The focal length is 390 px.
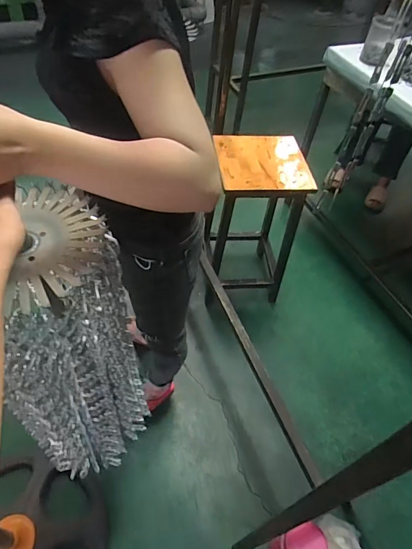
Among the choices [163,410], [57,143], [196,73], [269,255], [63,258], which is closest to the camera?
[57,143]

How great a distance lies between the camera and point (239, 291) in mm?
1884

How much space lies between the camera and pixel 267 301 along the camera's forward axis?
5.870 feet

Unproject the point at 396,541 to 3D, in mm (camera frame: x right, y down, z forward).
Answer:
(625, 877, 1295)

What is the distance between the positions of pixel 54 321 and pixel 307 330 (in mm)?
1533

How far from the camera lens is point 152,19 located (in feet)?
1.451

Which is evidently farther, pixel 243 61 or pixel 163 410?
pixel 243 61

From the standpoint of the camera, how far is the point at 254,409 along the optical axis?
1.431 metres

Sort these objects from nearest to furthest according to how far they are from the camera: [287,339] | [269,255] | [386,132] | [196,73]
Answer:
[287,339]
[269,255]
[386,132]
[196,73]

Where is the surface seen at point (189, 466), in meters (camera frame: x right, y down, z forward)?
(-0.052, 0.626, 1.274)

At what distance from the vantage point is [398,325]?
1668mm

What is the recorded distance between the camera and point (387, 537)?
4.280ft

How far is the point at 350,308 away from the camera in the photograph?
71.50 inches

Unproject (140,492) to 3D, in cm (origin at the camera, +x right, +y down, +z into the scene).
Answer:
(-20.2, 66.7, 119.9)

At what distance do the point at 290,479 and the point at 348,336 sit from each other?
74.0 cm

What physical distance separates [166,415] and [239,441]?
27.1 cm

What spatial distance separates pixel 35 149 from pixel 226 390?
1.250 m

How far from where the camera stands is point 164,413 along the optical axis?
54.86 inches

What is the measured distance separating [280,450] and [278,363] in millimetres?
326

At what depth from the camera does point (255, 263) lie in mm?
1886

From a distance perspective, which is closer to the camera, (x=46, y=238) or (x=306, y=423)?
(x=46, y=238)

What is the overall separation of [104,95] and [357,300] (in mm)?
1572

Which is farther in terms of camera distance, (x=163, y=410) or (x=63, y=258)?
(x=163, y=410)
